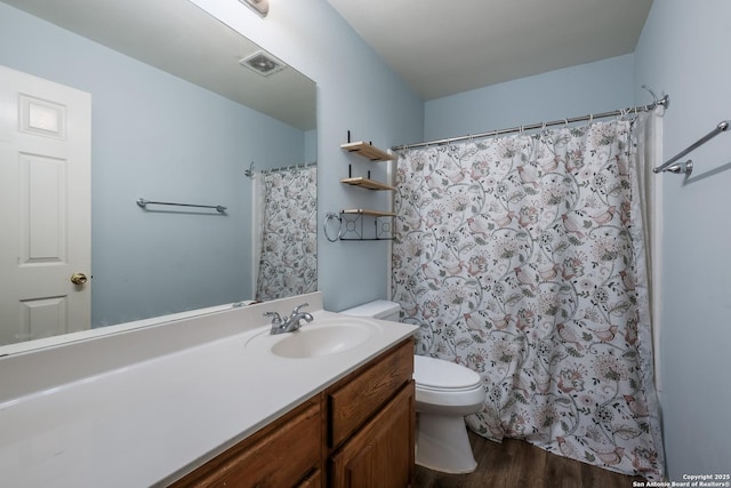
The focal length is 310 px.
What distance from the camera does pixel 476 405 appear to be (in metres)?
1.50

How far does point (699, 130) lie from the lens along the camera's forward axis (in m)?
1.10

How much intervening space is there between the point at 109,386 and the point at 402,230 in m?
1.76

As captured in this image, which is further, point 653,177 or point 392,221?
point 392,221

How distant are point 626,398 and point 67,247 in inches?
93.5

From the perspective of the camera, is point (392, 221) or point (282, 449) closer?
point (282, 449)

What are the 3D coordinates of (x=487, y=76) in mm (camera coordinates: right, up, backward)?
(927, 1280, -2381)

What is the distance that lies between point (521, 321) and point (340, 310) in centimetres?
105

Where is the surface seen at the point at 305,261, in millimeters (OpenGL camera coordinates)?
(-302, -86, -1574)

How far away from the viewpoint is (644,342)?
5.03ft

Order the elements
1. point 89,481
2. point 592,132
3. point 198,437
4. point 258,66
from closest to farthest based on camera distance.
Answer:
1. point 89,481
2. point 198,437
3. point 258,66
4. point 592,132

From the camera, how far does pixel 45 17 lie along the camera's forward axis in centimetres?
79

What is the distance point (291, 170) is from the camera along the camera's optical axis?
58.4 inches

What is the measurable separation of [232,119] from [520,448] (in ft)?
7.23

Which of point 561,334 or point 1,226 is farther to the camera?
point 561,334

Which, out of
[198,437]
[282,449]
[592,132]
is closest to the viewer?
[198,437]

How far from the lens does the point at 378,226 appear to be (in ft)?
6.99

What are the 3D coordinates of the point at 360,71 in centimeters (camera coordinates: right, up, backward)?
(-3, 107, -194)

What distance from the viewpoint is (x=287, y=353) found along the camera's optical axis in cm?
117

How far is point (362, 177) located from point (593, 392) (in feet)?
5.62

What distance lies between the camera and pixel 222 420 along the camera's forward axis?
2.03 feet

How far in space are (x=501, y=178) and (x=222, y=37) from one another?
61.8 inches

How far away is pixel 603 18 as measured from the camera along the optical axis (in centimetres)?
176
